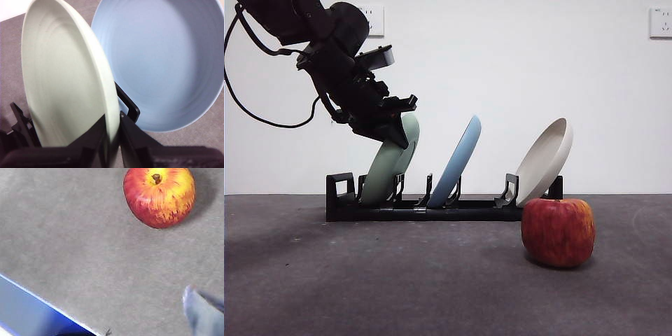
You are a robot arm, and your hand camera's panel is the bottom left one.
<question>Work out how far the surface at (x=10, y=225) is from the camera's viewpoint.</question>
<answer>438 mm</answer>
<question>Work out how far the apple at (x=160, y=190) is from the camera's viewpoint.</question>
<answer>317 mm</answer>
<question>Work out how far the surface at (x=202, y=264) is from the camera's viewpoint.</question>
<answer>350 mm</answer>
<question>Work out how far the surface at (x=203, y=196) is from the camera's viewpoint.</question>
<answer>371 mm</answer>
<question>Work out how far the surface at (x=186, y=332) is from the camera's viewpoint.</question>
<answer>333 mm</answer>
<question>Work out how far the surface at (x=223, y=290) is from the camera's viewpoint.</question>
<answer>335 mm</answer>
